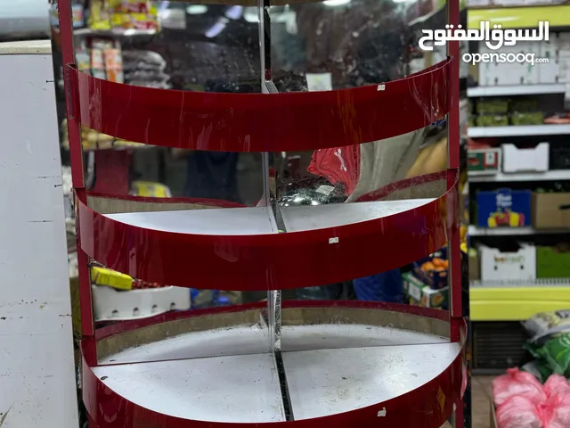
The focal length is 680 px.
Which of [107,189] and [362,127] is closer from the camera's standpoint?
[362,127]

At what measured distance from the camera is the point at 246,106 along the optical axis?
1.21 meters

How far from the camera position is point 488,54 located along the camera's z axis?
12.1 feet

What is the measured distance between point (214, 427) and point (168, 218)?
51 cm

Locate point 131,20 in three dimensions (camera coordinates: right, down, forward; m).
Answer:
(-0.67, -0.84, 2.95)

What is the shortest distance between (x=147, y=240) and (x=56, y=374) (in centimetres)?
84

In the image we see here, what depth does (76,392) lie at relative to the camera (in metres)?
1.83

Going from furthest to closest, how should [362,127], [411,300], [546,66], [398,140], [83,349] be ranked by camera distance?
1. [546,66]
2. [411,300]
3. [398,140]
4. [83,349]
5. [362,127]

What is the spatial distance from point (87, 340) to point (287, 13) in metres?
1.62

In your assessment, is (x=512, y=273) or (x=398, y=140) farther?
(x=512, y=273)

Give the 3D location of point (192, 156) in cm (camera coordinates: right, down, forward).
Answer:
(-42, -26, 306)

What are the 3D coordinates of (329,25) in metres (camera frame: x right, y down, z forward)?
(0.19, -0.80, 2.90)

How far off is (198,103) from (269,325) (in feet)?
2.32

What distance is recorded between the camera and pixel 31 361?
187 centimetres

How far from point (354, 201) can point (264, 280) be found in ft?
1.74

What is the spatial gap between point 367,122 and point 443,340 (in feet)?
2.26

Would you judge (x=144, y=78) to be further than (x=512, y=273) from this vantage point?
No

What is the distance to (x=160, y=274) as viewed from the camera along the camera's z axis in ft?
4.11

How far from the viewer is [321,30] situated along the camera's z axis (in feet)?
9.50

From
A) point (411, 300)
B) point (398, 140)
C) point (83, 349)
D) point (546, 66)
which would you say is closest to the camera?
point (83, 349)

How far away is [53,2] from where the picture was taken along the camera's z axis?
143cm

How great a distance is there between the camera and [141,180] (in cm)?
271

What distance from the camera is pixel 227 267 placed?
1.24 meters
